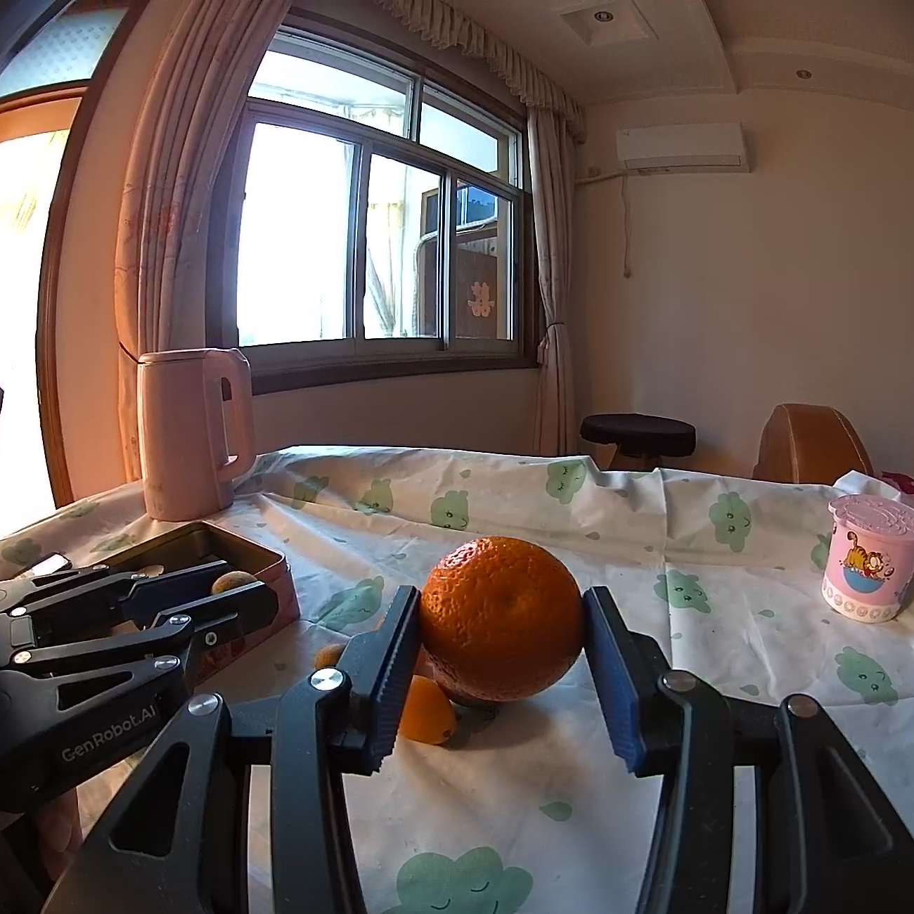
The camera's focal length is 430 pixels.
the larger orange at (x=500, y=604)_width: 4.2 cm
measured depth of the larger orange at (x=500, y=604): 10.3 cm
